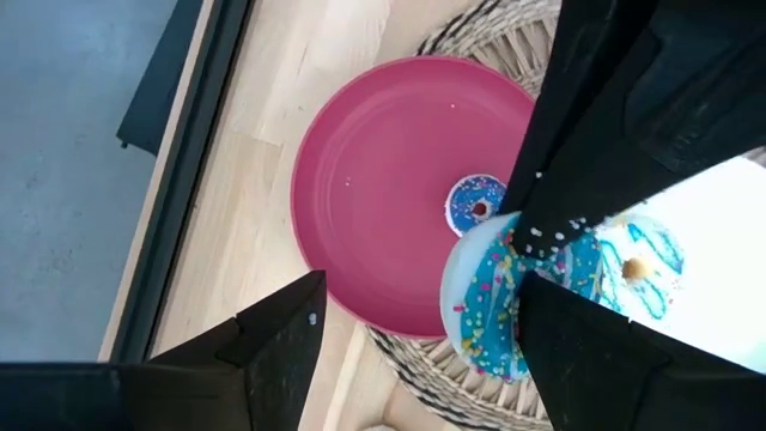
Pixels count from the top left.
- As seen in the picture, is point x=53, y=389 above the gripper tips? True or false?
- False.
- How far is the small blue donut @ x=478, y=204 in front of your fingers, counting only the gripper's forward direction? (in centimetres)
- 16.7 centimetres.
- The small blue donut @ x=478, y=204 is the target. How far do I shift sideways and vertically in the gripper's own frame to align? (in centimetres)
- Right: 5.4 centimetres, then down: 2.8 centimetres.
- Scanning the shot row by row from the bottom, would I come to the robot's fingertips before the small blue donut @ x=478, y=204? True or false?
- True.
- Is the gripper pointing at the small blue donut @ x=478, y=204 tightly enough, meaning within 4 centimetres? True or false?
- False.
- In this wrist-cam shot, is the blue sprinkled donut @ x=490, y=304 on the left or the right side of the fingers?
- Right.
